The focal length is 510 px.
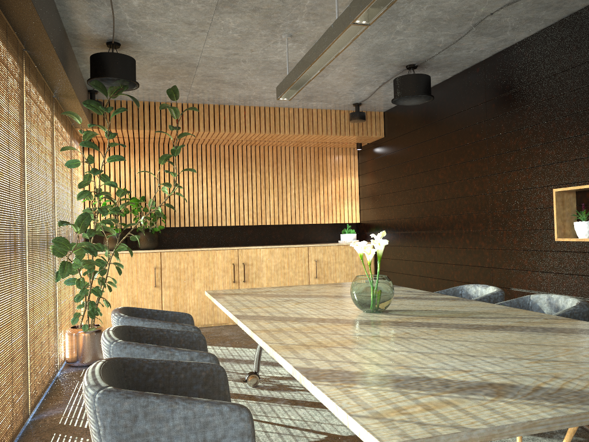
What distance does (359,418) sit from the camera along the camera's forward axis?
4.88ft

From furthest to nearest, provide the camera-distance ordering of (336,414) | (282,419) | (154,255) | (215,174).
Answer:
(215,174) → (154,255) → (282,419) → (336,414)

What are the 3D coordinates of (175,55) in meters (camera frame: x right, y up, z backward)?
(-1.33, 1.85, -5.70)

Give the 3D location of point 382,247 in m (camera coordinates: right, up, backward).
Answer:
(0.59, -0.18, -3.42)

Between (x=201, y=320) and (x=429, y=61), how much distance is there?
16.9ft

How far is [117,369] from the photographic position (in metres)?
2.31

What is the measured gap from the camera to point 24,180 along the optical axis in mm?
4167

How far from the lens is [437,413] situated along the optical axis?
4.94ft

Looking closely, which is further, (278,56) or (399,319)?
(278,56)

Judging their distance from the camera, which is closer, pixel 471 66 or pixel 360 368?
pixel 360 368

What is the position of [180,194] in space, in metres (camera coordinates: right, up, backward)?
(-1.37, 0.31, -6.13)

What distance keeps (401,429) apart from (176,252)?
709 centimetres

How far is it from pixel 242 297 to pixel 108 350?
1.82m

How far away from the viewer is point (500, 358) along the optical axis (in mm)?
2124

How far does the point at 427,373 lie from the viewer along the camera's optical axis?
1.93 metres

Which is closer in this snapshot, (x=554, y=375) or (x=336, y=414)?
(x=336, y=414)

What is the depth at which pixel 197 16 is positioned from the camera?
15.4 ft

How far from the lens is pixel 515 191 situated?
5.66 metres

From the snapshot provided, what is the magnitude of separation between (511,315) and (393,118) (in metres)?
5.68

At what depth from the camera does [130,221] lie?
344 inches

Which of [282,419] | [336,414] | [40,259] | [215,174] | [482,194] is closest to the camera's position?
[336,414]

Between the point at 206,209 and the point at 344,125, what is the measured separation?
2774 mm

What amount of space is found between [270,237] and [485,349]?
23.8 ft
